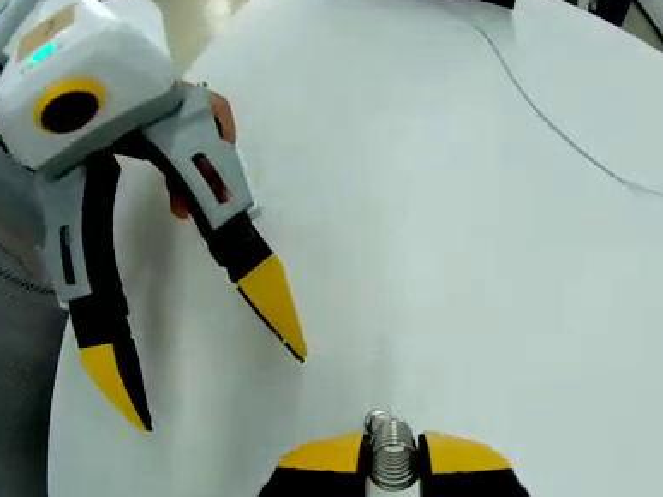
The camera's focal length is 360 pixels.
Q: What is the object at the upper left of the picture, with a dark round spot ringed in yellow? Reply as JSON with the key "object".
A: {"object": "robotic gripper"}
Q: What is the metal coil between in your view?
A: The metal coil is between the two yellow-and-black fingers of my gripper.
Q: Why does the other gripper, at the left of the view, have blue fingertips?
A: Its fingertips are yellow, not blue.
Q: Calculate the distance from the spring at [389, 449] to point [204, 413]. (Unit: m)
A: Approx. 0.141 metres.
